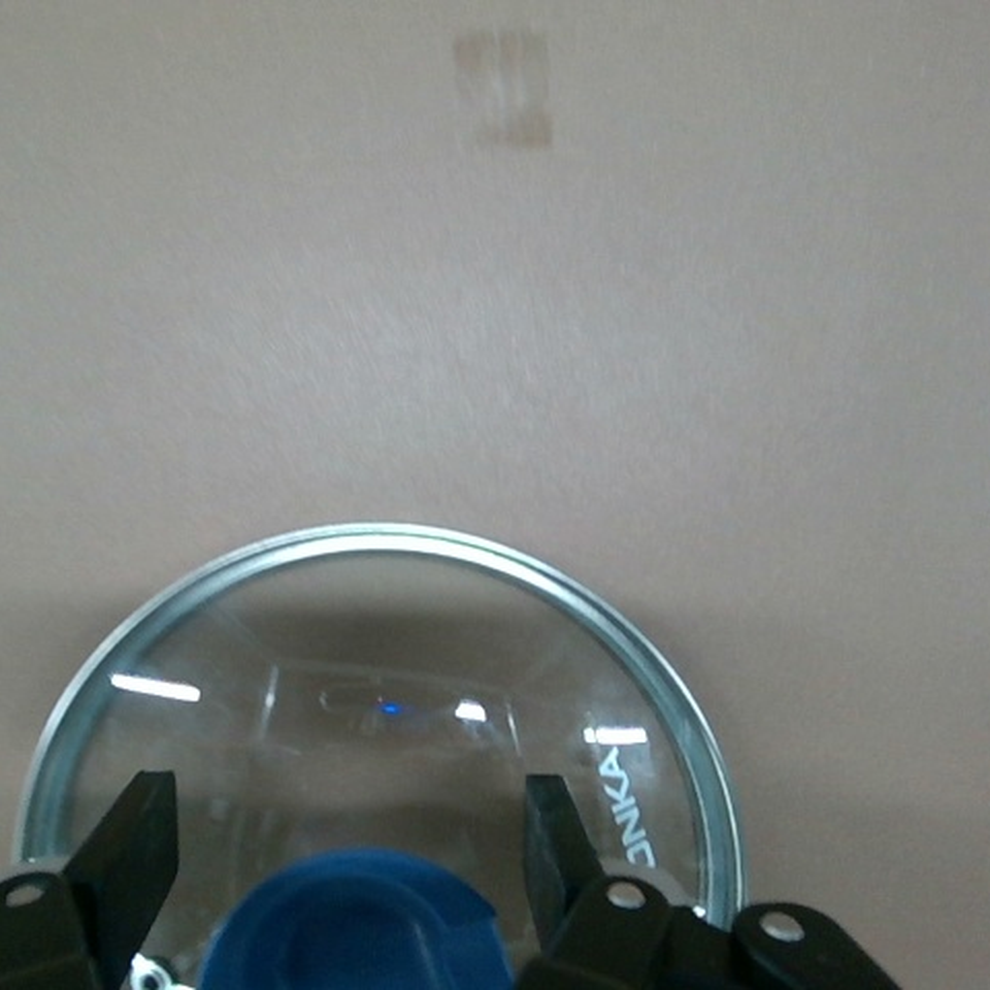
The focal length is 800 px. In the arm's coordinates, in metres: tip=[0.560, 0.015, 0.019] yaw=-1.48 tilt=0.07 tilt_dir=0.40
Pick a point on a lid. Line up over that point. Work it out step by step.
Lid: at (345, 685)
Spot straight below the gripper: (350, 806)
Offset right in the image ≈ -0.002 m
Offset up in the image ≈ 0.018 m
Image right, in the arm's axes = (cos(yaw), sin(yaw)) = (cos(-1.48), sin(-1.48)) = (0.091, -0.996)
Image up, in the arm's axes = (-sin(yaw), cos(yaw)) = (0.996, 0.091)
Move = offset right × image right + offset up × image up = -0.002 × (0.091, -0.996) + 0.018 × (0.996, 0.091) = (0.018, 0.004) m
Target = tip + move = (0.560, 0.015) + (0.018, 0.004) = (0.578, 0.019) m
Distance to move = √(0.018² + 0.004²) = 0.018 m
Lined up before the move (within 0.02 m)? 0.018 < 0.02, so yes
